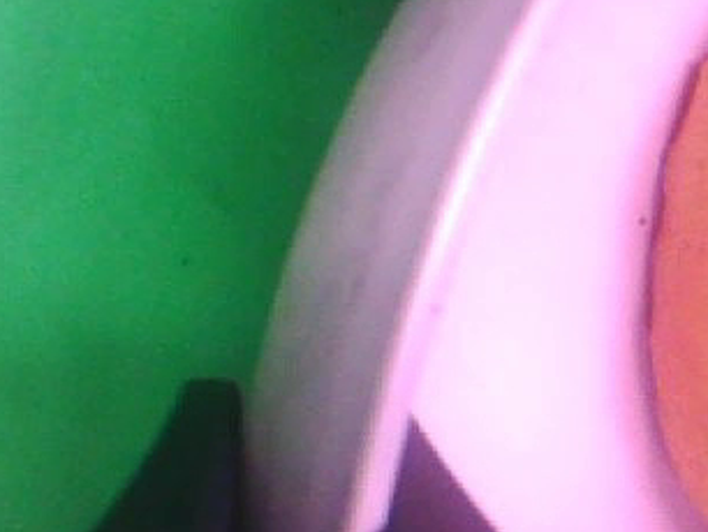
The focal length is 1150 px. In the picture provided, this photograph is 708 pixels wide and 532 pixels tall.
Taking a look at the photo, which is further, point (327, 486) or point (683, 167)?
point (683, 167)

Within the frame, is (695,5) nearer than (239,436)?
No

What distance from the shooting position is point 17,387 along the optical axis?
180 mm

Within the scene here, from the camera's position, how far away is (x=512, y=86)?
8.3cm

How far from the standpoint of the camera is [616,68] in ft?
0.47

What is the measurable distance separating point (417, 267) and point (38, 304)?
11.0cm

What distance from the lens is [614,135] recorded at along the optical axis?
0.15m

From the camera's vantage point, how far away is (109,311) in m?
0.19

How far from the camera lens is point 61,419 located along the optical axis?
0.19 metres

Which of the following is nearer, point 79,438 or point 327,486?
point 327,486

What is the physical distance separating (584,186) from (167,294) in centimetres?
7.8

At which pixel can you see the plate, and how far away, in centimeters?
[514,237], 13.8 centimeters

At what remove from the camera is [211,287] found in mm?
197

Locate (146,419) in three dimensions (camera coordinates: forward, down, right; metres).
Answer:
(0.196, 0.026, -0.035)

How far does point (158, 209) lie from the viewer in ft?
0.61

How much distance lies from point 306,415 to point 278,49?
0.376ft

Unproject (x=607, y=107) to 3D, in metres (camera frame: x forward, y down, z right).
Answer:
(0.144, -0.020, 0.031)
